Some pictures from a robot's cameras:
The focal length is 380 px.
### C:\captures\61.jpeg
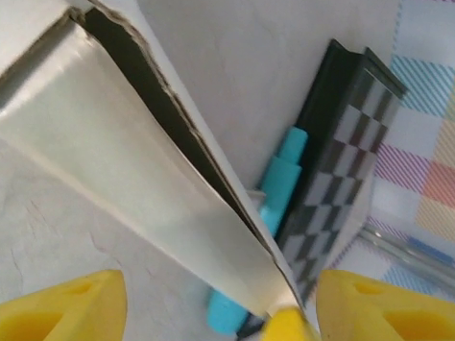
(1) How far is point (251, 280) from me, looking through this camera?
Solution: 6.9 inches
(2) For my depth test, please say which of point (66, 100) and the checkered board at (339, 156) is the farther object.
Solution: the checkered board at (339, 156)
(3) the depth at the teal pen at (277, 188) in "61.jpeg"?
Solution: 15.6 inches
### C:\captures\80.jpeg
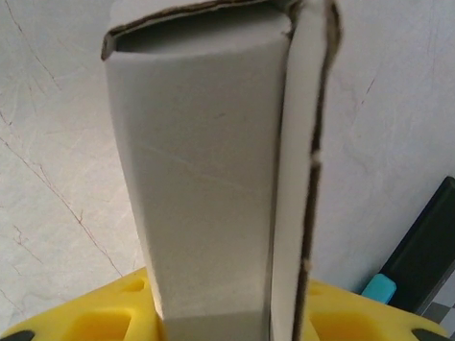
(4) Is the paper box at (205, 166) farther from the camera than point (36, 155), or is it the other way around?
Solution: point (36, 155)
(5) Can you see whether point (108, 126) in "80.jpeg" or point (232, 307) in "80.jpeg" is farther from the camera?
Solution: point (108, 126) in "80.jpeg"
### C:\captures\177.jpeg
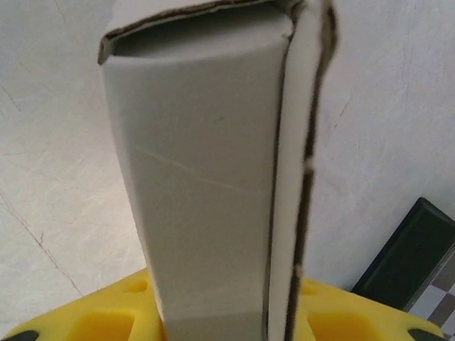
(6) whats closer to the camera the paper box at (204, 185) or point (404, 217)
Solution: the paper box at (204, 185)
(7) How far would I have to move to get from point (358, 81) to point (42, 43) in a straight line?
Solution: 7.2 inches
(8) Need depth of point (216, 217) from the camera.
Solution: 2.3 inches
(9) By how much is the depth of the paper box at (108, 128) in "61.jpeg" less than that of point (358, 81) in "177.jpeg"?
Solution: 6.2 inches
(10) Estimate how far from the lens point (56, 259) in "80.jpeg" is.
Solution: 7.7 inches
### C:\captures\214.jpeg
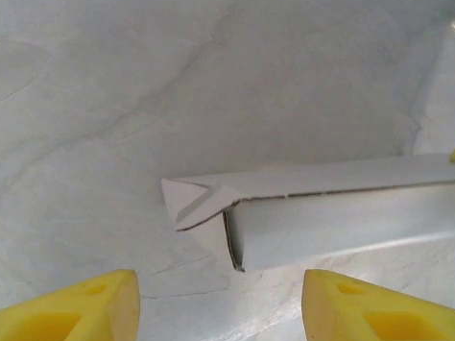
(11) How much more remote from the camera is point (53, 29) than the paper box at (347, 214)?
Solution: 4.3 inches
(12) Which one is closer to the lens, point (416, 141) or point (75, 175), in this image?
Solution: point (75, 175)
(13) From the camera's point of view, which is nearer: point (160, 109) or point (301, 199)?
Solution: point (301, 199)
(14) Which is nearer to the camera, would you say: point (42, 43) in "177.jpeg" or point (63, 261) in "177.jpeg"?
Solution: point (42, 43) in "177.jpeg"
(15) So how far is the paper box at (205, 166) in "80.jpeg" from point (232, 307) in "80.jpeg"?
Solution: 1.2 inches
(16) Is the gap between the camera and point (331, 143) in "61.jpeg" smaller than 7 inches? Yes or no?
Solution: no
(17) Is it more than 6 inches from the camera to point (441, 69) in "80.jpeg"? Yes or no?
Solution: yes
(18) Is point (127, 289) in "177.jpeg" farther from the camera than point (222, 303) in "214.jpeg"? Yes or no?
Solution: no
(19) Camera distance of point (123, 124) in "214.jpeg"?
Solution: 10.2 inches
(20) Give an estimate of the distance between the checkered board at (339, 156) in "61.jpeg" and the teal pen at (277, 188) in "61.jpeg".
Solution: 3.7 inches
